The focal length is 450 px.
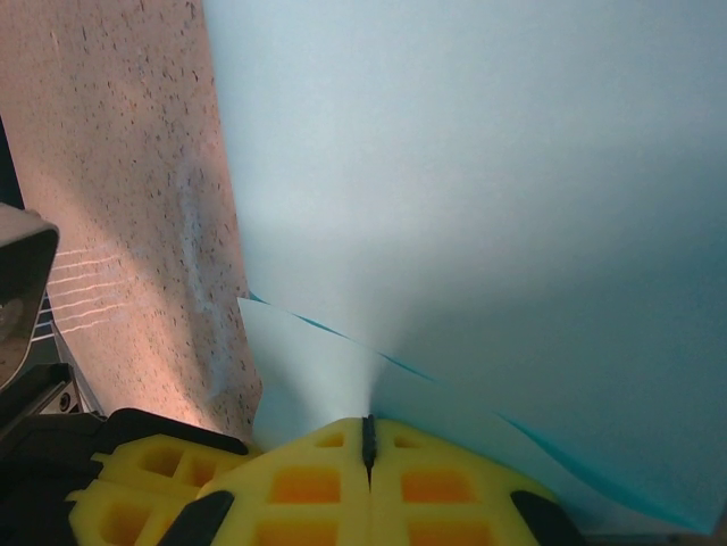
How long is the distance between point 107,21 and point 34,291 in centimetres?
11.2

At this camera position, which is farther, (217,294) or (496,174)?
(217,294)

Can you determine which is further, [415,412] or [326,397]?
[326,397]

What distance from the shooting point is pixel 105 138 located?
0.20m

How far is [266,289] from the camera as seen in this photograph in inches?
4.54

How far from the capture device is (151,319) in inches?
8.22

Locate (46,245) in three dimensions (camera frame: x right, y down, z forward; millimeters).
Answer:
(-71, -7, 97)

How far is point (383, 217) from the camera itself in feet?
0.26

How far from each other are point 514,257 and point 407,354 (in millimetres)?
30

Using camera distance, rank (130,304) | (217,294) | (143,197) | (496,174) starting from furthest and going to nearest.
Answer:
(130,304)
(143,197)
(217,294)
(496,174)

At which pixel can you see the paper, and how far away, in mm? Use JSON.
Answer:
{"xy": [477, 171], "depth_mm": 63}

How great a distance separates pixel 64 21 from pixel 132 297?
13.1 centimetres

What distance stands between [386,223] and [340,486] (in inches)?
1.69

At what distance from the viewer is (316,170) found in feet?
0.29

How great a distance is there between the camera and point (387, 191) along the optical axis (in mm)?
76

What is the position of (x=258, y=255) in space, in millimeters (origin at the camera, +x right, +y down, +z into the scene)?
(-27, -6, 114)

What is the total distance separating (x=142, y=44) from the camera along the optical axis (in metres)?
0.14

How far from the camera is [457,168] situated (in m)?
0.07
